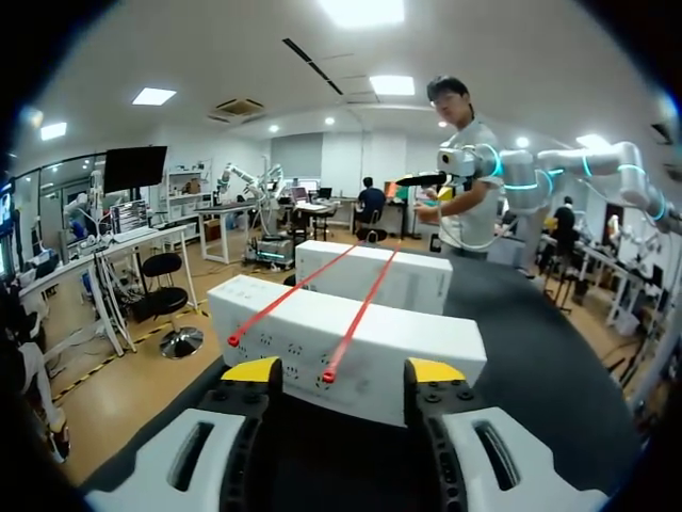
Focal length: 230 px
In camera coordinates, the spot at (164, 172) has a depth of 302 cm.
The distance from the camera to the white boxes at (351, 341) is 17 cm.
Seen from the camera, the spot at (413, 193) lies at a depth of 458 cm.
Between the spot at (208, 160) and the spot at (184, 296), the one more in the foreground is the spot at (184, 296).
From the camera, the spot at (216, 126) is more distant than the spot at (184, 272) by 124 cm.
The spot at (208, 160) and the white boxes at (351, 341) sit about 524 cm from each other.
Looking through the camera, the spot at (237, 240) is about 403 cm away.
